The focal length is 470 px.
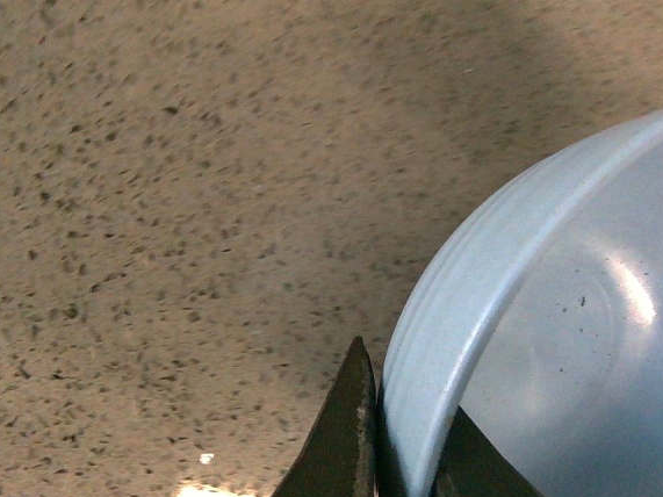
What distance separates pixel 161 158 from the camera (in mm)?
124

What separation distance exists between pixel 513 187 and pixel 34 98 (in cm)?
11.3

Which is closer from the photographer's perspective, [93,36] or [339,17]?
[93,36]

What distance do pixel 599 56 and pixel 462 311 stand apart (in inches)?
6.61

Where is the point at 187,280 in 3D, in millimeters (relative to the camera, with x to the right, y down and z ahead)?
(-39, 9, 126)

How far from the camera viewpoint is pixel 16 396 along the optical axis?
11.1cm

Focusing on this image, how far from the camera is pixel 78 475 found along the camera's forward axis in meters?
0.115

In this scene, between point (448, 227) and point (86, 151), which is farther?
point (448, 227)

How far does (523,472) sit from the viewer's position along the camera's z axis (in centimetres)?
12.8

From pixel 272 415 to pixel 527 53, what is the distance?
15.3 cm

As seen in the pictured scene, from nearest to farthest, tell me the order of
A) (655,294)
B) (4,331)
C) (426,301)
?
1. (426,301)
2. (4,331)
3. (655,294)

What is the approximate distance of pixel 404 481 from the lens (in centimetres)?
6.6

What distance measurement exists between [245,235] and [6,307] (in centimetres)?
6.1

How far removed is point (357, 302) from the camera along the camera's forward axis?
14.3cm

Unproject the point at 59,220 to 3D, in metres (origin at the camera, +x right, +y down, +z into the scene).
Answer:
(-0.068, -0.007, 0.115)

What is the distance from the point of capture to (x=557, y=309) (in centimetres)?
13.2

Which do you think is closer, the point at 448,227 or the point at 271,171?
the point at 271,171

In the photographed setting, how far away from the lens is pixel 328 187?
14.1 cm

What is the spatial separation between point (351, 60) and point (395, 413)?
110 millimetres

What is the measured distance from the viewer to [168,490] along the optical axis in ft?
0.404

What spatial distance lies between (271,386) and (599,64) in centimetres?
17.4

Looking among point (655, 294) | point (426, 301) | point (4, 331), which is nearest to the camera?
point (426, 301)

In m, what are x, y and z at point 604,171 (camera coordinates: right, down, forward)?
(0.036, -0.010, 0.061)
